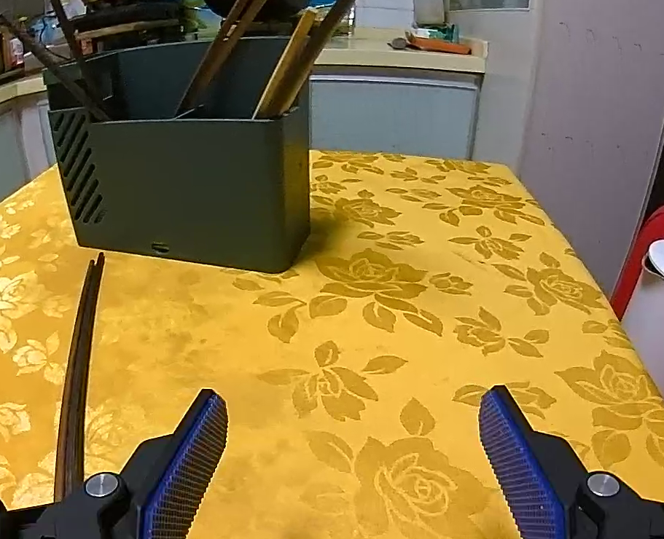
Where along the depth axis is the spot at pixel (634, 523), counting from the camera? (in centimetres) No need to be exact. ~6 centimetres
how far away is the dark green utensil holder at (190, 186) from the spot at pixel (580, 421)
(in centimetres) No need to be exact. ~29 centimetres
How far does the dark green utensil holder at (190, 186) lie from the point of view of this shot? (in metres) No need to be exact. ~0.30 metres
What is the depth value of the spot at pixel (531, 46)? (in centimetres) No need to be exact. ~64 centimetres
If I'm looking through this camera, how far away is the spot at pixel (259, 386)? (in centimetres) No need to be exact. ~23 centimetres
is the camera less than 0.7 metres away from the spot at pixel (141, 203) Yes
